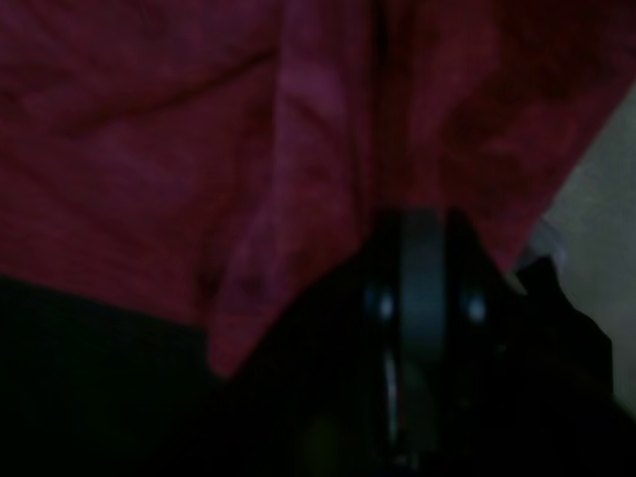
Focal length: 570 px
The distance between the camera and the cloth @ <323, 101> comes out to 4.7 inches.
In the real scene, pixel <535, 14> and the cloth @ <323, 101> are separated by 1.7 inches, point to point.
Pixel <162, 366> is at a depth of 8.4 inches.
